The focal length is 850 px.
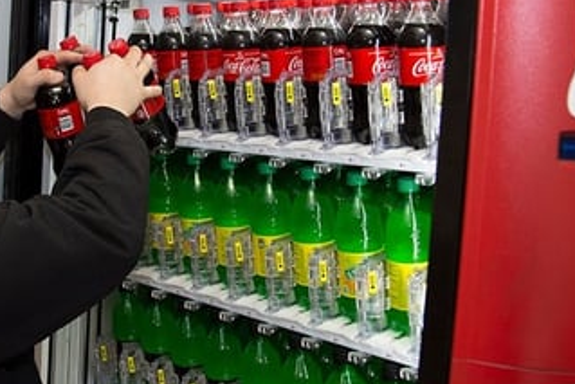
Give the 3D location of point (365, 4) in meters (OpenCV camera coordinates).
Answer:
(0.15, -0.38, 1.73)

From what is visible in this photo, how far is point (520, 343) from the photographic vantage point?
123 cm

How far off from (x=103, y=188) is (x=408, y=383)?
957 millimetres

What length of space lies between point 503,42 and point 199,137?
2.97 feet

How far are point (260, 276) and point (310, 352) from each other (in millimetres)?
282

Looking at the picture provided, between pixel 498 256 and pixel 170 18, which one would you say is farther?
pixel 170 18

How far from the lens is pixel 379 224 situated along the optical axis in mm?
1904

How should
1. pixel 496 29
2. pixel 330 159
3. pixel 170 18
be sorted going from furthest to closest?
pixel 170 18
pixel 330 159
pixel 496 29

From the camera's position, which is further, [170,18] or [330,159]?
[170,18]

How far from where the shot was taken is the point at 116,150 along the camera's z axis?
4.58 ft

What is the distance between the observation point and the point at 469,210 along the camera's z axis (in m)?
1.21

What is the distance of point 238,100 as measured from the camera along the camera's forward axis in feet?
6.18

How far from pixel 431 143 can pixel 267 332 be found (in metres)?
0.73

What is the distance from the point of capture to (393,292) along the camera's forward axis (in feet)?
5.57

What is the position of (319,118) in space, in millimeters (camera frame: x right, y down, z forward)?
(66, -154, 1788)

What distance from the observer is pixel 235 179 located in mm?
2164

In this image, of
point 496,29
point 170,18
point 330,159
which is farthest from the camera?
point 170,18

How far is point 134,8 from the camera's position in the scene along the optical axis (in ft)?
7.07

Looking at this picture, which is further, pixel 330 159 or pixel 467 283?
pixel 330 159

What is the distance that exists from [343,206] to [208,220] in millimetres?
359

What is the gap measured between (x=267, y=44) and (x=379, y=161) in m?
0.42

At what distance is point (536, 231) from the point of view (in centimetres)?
121

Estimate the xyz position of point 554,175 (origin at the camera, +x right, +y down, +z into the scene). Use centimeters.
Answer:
(36, -2, 120)
